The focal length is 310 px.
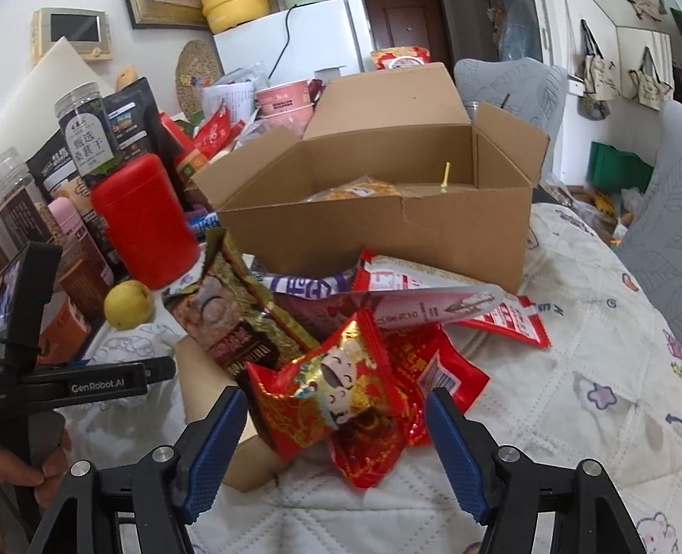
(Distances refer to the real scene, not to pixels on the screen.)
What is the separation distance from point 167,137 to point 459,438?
0.480 metres

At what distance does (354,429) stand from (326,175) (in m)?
0.362

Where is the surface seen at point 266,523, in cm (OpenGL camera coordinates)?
(-3.9, -12.6, -12.0)

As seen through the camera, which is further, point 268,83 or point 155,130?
point 268,83

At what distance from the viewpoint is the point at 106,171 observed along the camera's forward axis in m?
0.250

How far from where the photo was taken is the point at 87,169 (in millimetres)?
236

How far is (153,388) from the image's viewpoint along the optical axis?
0.208 metres

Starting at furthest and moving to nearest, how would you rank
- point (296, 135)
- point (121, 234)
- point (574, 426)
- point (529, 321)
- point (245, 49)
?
1. point (245, 49)
2. point (296, 135)
3. point (121, 234)
4. point (529, 321)
5. point (574, 426)

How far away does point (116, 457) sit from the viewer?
6.19 inches

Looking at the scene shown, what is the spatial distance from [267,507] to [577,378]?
197 millimetres

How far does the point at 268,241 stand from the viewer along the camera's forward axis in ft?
0.749

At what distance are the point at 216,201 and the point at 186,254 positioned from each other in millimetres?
150

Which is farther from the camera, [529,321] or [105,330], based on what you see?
[105,330]

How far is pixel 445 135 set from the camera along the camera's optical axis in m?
0.358

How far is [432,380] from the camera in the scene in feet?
0.457

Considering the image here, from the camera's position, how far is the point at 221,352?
0.145 m

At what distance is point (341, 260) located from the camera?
0.737ft

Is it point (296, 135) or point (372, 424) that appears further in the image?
point (296, 135)

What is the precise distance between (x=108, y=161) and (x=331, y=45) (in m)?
0.863

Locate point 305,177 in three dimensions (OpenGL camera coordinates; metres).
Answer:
(-0.048, 0.138, -0.412)

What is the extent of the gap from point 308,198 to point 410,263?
0.257 meters

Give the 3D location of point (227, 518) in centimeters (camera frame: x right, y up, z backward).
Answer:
(-6.3, -13.0, -12.3)

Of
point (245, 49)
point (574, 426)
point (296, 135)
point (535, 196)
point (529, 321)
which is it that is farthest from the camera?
point (245, 49)
